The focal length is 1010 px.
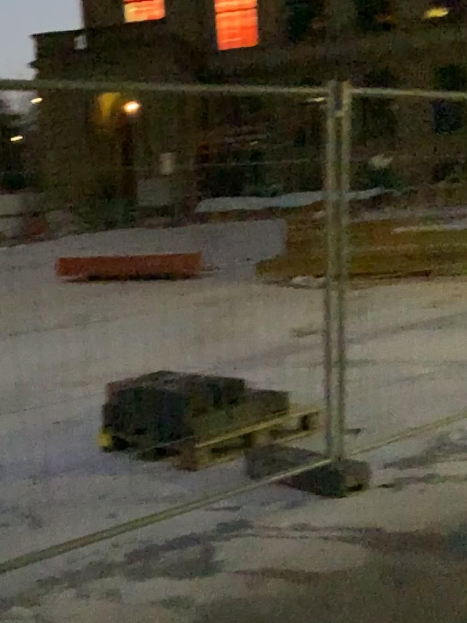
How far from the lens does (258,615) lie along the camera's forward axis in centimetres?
356

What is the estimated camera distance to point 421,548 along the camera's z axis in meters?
4.21

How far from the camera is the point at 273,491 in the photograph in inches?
186

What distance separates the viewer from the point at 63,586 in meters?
3.79

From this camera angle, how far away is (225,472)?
453cm
